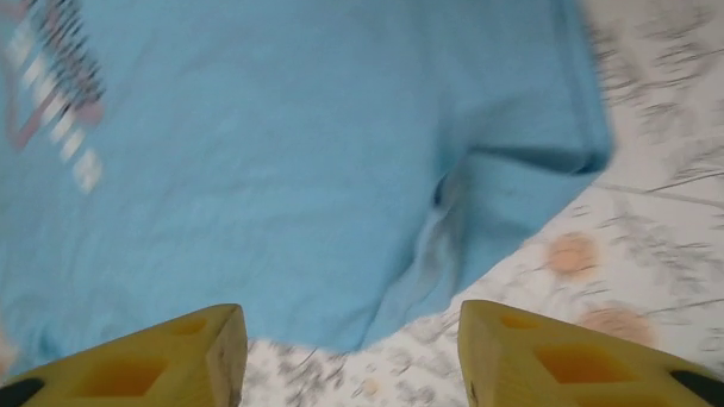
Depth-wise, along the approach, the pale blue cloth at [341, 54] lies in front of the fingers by 16.5 cm.
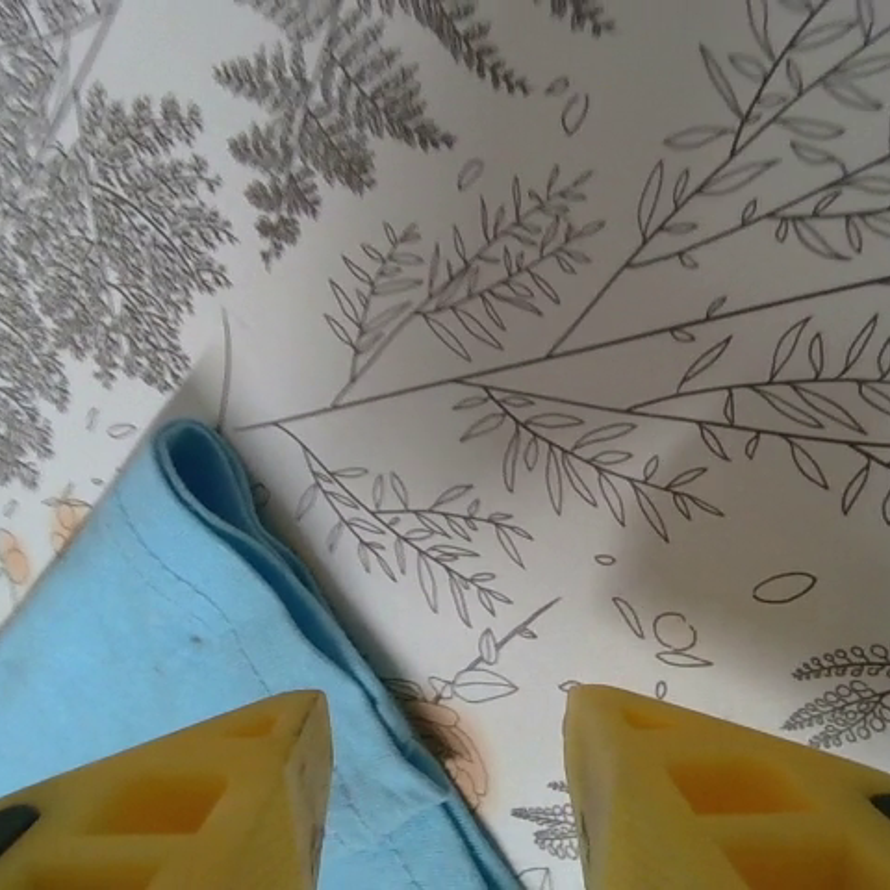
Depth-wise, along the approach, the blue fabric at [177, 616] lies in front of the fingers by 4.6 cm.
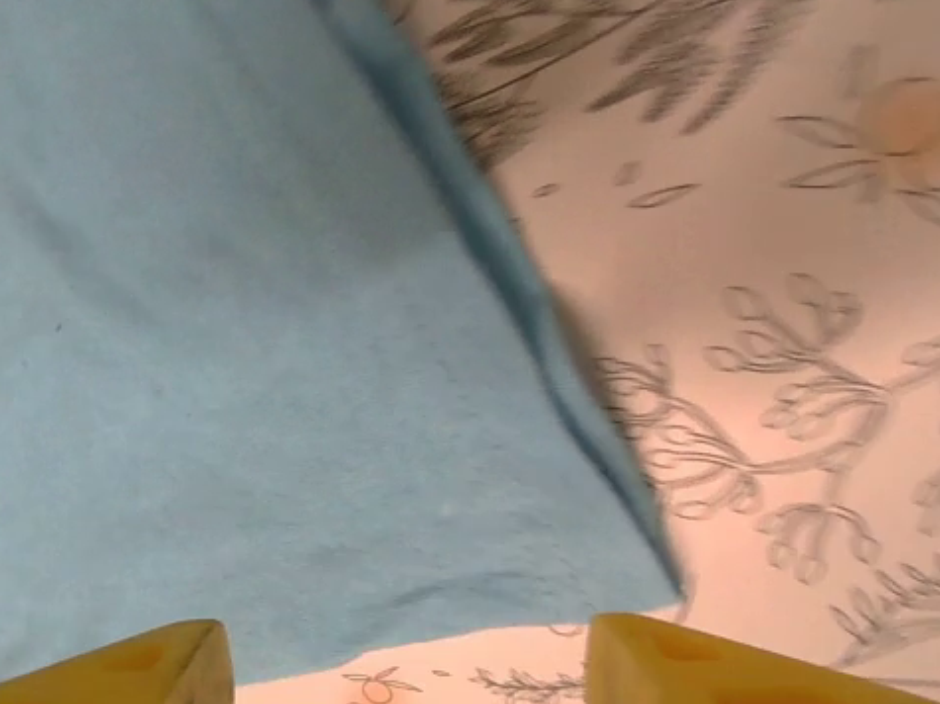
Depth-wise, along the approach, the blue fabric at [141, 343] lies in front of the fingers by 7.3 cm.
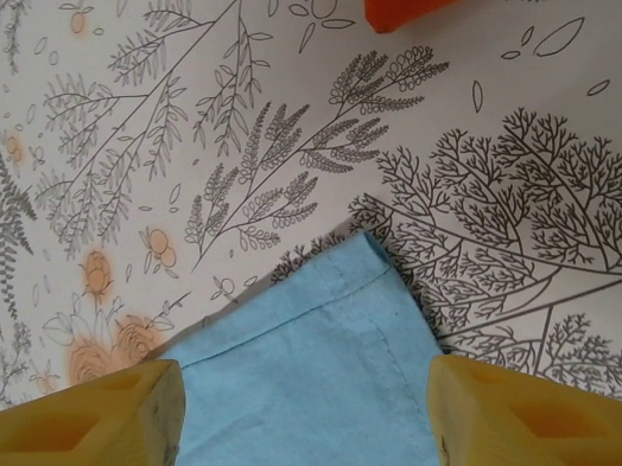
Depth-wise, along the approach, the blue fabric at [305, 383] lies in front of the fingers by 4.3 cm.
